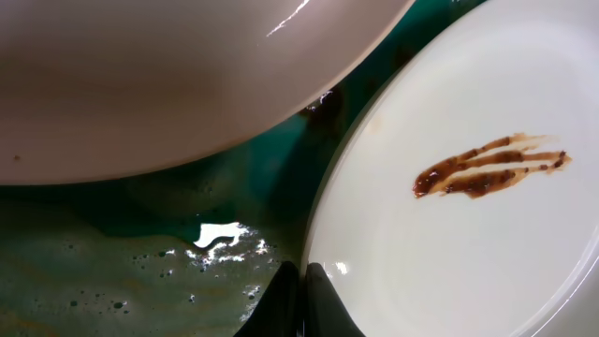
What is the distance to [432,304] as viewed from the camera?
5.29 inches

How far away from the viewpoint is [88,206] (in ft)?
0.288

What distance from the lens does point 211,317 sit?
11.6 centimetres

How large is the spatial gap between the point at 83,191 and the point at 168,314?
54 mm

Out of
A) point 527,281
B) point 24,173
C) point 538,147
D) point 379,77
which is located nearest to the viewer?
point 24,173

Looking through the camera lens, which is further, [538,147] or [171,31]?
[538,147]

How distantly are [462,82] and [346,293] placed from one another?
0.086m

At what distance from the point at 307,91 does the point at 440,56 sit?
0.047 meters

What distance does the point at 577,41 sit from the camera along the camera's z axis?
104 millimetres

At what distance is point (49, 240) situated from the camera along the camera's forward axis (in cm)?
8.8

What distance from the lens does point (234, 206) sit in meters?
0.101

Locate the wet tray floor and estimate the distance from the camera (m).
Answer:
(111, 253), 0.095 m

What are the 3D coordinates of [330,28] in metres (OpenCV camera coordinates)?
(0.008, -0.036, 0.078)

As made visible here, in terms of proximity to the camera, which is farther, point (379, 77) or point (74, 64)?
point (379, 77)

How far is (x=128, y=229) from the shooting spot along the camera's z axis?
94mm

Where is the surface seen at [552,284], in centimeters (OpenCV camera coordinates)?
(13.1, 5.9, 15.6)

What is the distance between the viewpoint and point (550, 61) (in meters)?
0.104

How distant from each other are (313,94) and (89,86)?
0.179 feet
